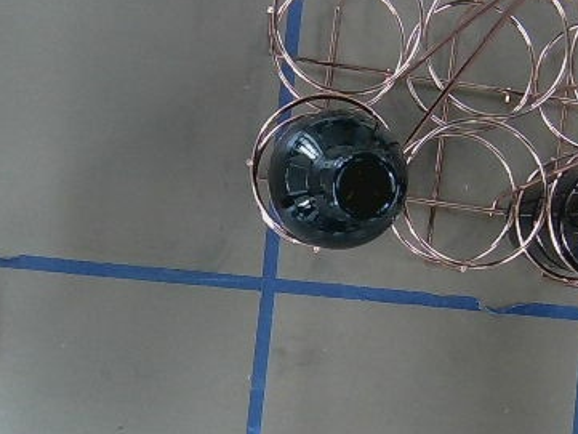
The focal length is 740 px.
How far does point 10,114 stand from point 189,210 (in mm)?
140

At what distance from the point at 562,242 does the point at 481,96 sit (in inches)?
6.29

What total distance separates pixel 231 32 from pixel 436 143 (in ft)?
0.55

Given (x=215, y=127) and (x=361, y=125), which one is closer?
(x=361, y=125)

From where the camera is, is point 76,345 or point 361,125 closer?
point 361,125

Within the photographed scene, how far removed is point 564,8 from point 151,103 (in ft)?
1.02

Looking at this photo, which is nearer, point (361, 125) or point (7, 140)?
point (361, 125)

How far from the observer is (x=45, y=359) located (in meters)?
0.53

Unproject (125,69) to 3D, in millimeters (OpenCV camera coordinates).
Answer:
(-115, -104, 536)

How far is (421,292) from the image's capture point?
1.758 ft

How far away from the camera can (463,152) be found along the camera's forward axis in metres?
0.54

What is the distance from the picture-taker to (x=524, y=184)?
1.598ft

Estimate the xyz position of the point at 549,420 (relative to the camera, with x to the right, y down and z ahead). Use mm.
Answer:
(192, 150, 534)

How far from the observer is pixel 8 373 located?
0.52 metres

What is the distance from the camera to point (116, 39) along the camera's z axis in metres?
0.54

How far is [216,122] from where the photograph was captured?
537 millimetres

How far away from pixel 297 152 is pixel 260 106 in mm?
174

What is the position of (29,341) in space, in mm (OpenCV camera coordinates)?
(-181, 87, 525)

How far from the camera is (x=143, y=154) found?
0.53 meters

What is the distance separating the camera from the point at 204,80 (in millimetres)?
538

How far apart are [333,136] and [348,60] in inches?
7.45
